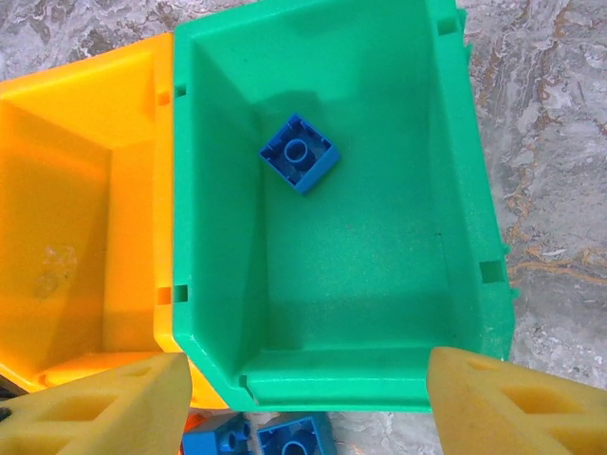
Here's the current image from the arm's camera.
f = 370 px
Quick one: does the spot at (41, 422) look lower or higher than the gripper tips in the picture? Lower.
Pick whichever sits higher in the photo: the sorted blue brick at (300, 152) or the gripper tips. The sorted blue brick at (300, 152).
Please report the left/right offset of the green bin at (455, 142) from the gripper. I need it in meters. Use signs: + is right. +0.051
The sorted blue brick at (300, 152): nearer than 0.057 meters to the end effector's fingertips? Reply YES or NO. NO.
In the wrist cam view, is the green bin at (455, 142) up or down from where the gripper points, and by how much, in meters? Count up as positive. +0.045
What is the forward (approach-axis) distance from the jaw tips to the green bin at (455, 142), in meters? 0.056
